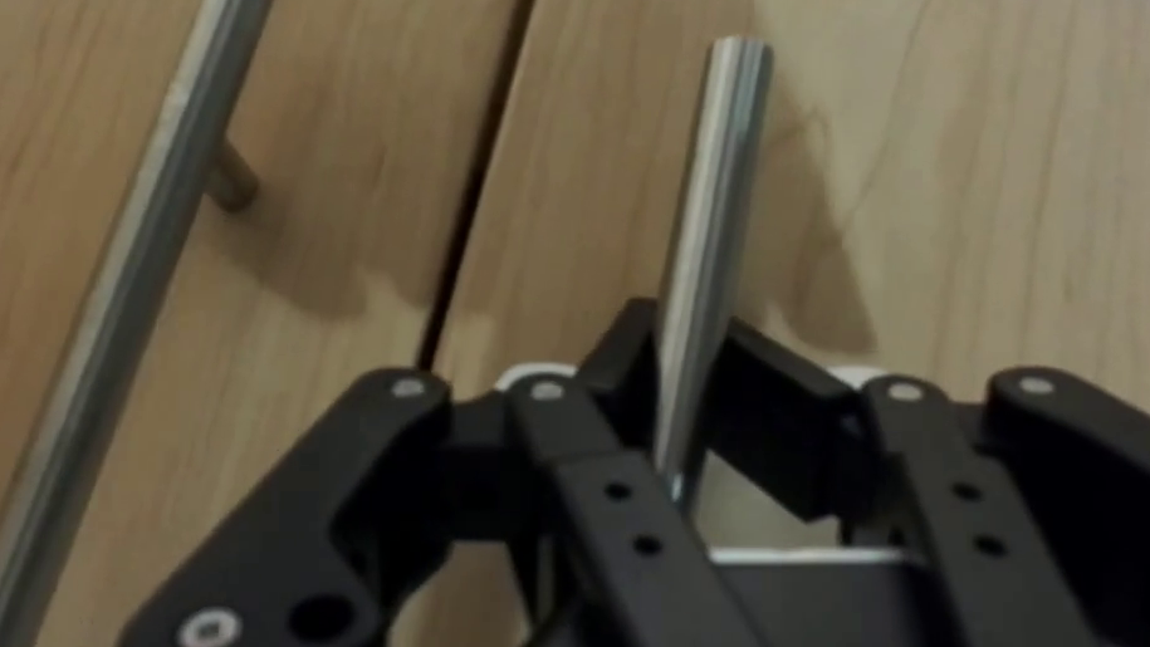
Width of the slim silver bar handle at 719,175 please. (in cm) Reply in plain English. In reality, the slim silver bar handle at 719,175 is 1.1 centimetres wide.
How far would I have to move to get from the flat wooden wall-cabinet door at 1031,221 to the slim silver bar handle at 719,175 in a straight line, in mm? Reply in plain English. As the crow flies, the flat wooden wall-cabinet door at 1031,221 to the slim silver bar handle at 719,175 is 75 millimetres.
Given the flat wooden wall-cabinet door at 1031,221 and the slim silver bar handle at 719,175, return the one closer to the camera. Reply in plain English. Between the flat wooden wall-cabinet door at 1031,221 and the slim silver bar handle at 719,175, the one more in the foreground is the slim silver bar handle.
